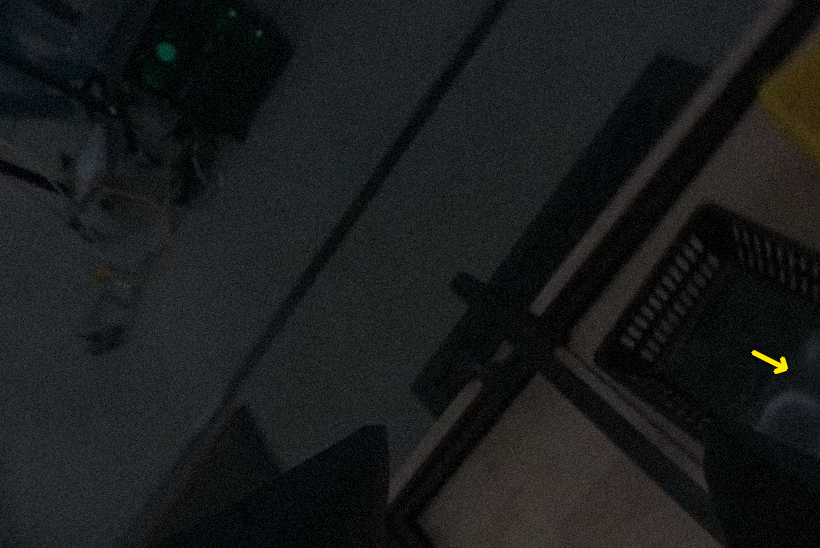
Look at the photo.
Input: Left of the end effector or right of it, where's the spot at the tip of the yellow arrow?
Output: Right
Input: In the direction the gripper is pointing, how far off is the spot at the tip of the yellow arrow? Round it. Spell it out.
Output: Nine inches
